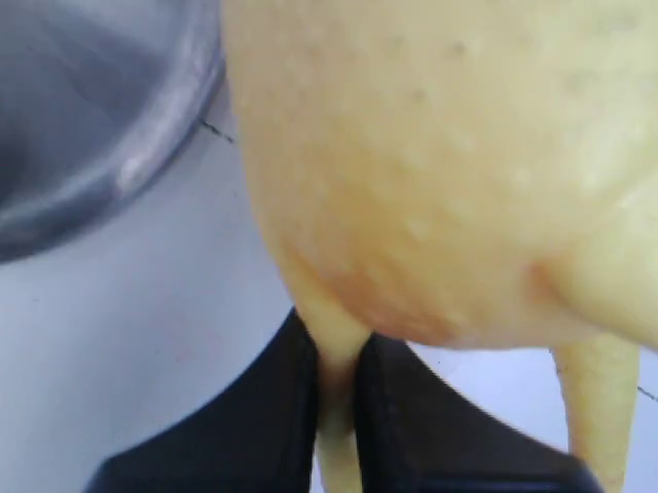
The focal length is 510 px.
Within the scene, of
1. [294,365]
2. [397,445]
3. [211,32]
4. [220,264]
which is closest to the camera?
[397,445]

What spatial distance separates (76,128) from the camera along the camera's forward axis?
0.215 meters

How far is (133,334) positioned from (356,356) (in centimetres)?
16.9

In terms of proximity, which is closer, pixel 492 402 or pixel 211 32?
pixel 211 32

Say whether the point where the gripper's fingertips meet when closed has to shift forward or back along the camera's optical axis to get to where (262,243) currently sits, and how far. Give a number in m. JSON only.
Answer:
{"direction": "forward", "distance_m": 0.105}

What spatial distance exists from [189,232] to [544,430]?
0.185 metres

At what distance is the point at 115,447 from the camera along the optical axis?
0.237 metres

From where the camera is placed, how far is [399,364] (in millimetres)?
87

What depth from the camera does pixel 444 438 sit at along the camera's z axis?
0.207ft

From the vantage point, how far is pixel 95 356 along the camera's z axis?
0.232 meters

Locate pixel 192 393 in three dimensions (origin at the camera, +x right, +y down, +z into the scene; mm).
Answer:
(-62, 77, 234)

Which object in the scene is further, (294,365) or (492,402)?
(492,402)

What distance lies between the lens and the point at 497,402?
0.234m

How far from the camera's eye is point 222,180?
0.221 m

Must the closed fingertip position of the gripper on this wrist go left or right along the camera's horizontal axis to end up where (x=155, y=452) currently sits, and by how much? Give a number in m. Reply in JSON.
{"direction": "left", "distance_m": 0.021}

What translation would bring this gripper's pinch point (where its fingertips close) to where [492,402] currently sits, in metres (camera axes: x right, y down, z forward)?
(0.074, 0.047, 0.114)

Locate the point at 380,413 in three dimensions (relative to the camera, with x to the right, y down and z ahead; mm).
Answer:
(7, 26, 71)

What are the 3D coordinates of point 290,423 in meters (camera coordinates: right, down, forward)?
(-0.005, 0.026, 0.067)

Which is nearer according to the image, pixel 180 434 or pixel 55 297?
pixel 180 434

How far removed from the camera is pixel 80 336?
231 mm

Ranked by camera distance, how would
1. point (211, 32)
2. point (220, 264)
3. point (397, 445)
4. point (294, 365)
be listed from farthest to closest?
1. point (220, 264)
2. point (211, 32)
3. point (294, 365)
4. point (397, 445)

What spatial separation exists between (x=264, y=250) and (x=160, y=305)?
0.175 ft

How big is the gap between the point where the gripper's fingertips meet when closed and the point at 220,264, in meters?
0.118

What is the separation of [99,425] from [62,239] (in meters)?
0.088

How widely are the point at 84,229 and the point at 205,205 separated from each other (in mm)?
53

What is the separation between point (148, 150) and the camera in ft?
0.703
